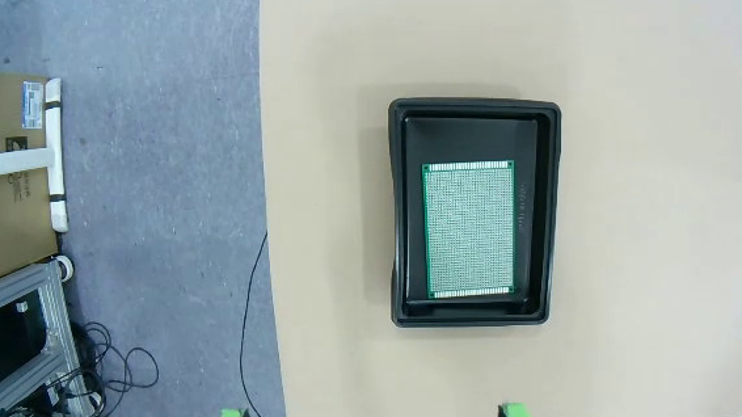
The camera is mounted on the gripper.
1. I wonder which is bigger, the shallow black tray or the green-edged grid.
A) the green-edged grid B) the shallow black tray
B
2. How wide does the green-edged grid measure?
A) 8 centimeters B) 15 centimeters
A
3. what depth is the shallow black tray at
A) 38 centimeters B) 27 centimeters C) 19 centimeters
A
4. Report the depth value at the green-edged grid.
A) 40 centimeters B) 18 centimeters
A
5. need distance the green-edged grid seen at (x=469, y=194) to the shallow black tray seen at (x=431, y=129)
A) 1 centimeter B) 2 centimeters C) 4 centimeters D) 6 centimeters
D
